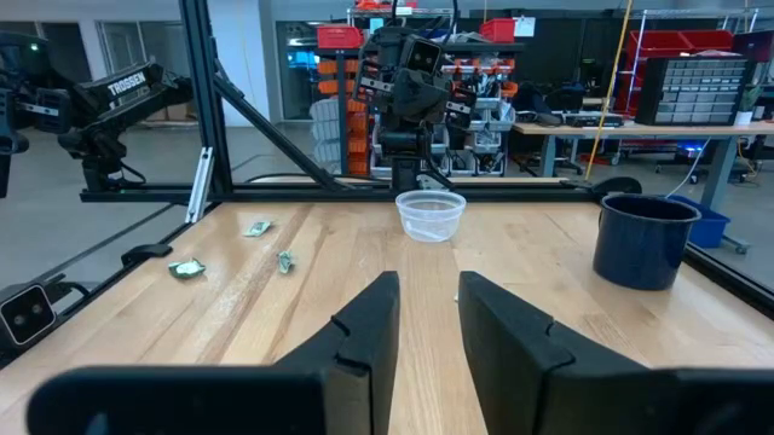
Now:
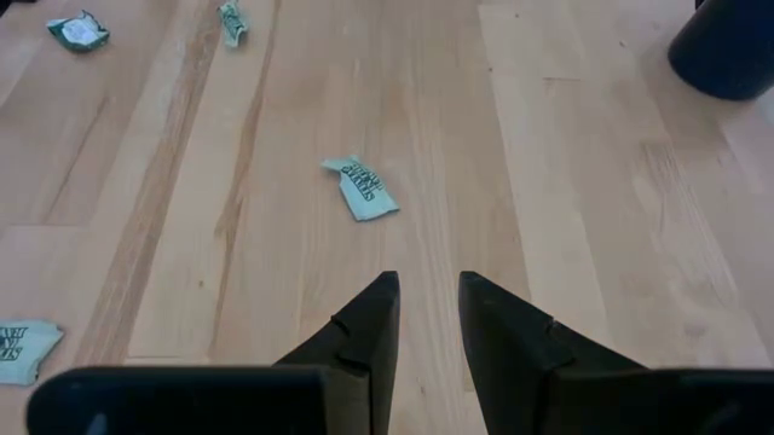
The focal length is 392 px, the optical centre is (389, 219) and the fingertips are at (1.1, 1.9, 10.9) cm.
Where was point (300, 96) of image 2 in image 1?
[326, 297]
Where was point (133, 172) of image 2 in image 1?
[201, 339]
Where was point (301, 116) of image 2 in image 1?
[325, 307]
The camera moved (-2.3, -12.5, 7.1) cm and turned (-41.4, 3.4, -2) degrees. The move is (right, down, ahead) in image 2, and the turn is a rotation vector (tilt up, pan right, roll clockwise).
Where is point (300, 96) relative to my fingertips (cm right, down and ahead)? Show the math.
In image 1: (326, 297)
Lens distortion: small
With the camera's turn undone = (326, 297) rotated by (41.4, -3.4, 2) degrees = (293, -13)
Shift in y = -13 - 96 = -109 px
Pixels from centre = -13 - 219 = -232 px
Depth = (focal length * move down - pixels from centre * move ahead) / shift = (392 * (-12.5) - (-232) * 7.1) / (-109) = (-4900 - (-1647.2)) / (-109) = -3252.8 / (-109) = 29.8 cm
Right of the camera = (x - centre x) * depth / focal length = (300 - 389) * 29.8 / 392 = -6.8 cm
Down from the camera = (y - centre y) * depth / focal length = (96 - 219) * 29.8 / 392 = -9.4 cm
Offset = (right, down, depth) - fingertips = (-6.8, -9.4, 29.8) - (1.1, 1.9, 10.9) = (-7.9, -11.3, 18.9) cm
Between the fingers? no
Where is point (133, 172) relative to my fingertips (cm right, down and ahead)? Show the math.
In image 1: (201, 339)
Lens distortion: small
With the camera's turn undone = (201, 339) rotated by (41.4, -3.4, 2) degrees = (160, 32)
Shift in y = 32 - 172 = -140 px
Pixels from centre = 32 - 219 = -187 px
Depth = (focal length * move down - pixels from centre * move ahead) / shift = (392 * (-12.5) - (-187) * 7.1) / (-140) = (-4900 - (-1327.7)) / (-140) = -3572.3 / (-140) = 25.5 cm
Right of the camera: about -16.8 cm
Down from the camera: about -3.1 cm
Offset = (right, down, depth) - fingertips = (-16.8, -3.1, 25.5) - (1.1, 1.9, 10.9) = (-17.9, -5.0, 14.6) cm
Between the fingers? no
